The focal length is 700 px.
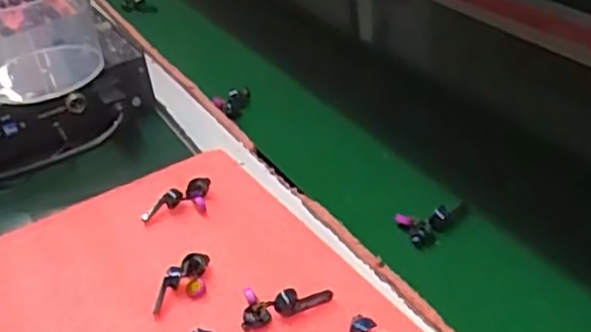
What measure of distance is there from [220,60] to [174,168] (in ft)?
1.85

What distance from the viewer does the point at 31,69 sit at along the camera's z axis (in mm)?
649

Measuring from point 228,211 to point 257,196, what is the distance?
0.100 feet

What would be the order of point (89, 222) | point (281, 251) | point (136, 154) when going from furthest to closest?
1. point (136, 154)
2. point (89, 222)
3. point (281, 251)

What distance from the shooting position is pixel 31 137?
0.59 metres

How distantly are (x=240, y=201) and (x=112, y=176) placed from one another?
0.14 metres

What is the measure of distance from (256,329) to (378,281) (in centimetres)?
8.4

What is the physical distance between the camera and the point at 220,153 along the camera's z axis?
0.57m

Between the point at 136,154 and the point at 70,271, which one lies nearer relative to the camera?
the point at 70,271

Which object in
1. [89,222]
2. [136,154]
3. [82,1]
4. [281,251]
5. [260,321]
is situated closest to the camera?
[260,321]

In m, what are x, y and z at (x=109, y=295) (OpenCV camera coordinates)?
(-0.118, 0.082, 0.435)

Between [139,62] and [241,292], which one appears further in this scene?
[139,62]

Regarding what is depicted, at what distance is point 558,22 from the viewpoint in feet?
2.72

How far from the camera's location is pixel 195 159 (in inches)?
21.73

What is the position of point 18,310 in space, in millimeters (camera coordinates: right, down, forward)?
(-177, 92, 435)

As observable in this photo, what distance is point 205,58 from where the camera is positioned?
1.06 m

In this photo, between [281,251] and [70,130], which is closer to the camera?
[281,251]

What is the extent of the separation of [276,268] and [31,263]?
0.581 feet

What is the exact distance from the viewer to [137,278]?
1.458 feet

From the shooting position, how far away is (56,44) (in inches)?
26.04

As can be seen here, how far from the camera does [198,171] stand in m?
0.53

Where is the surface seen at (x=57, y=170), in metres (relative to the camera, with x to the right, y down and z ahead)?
(-0.195, 0.003, 0.562)

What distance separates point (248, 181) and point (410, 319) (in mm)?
187
